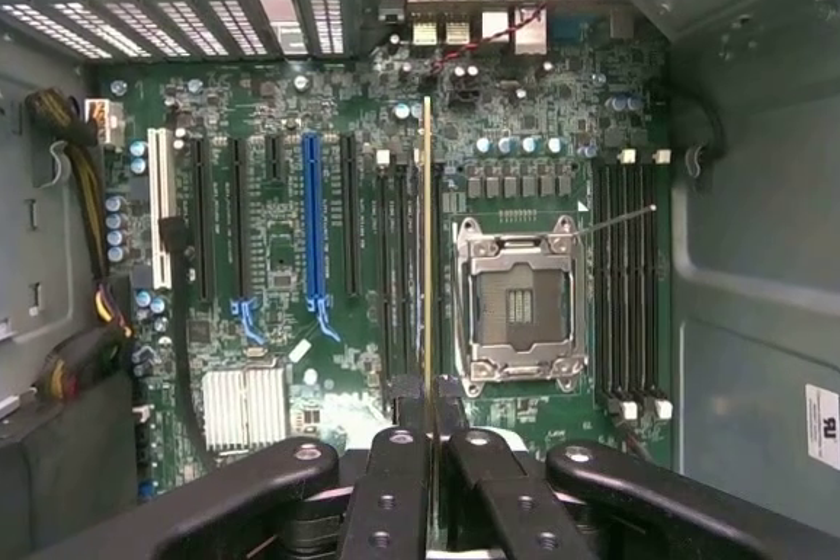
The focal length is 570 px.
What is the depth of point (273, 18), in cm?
24.9
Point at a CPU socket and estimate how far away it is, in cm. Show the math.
Location: (521, 306)
Opposite edges: (519, 234), (521, 380)
Apparent size = sqrt((521 - 519)^2 + (380 - 234)^2) = 146 px
Real size: about 8.4 cm
Depth = focal length * real size / apparent size = 570 * 8.4 / 146 = 32.8 cm
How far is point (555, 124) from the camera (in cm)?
32.9
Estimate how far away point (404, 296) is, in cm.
32.4
